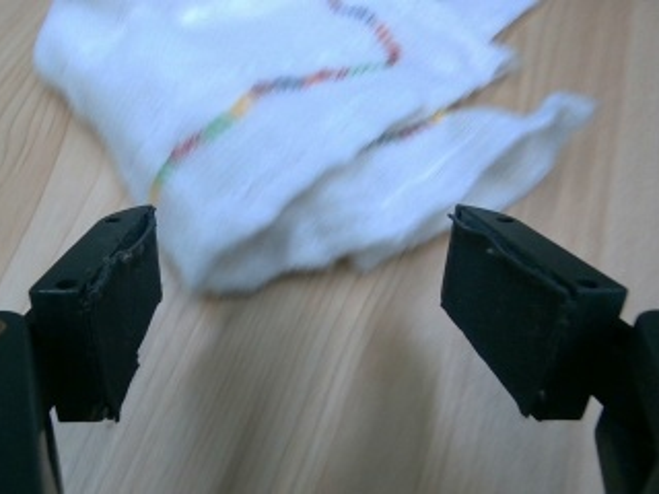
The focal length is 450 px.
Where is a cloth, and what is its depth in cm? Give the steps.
Pixel: (260, 103)
Edge pixels: (108, 146), (561, 146)
Apparent size = 561 − 108 = 453 px
Physical size ≈ 14.6 cm
Distance = focal length × physical size ÷ apparent size = 450 × 14.6 ÷ 453 = 14.5 cm
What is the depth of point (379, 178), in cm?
13.4
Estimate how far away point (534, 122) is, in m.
0.14
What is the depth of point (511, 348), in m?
0.08
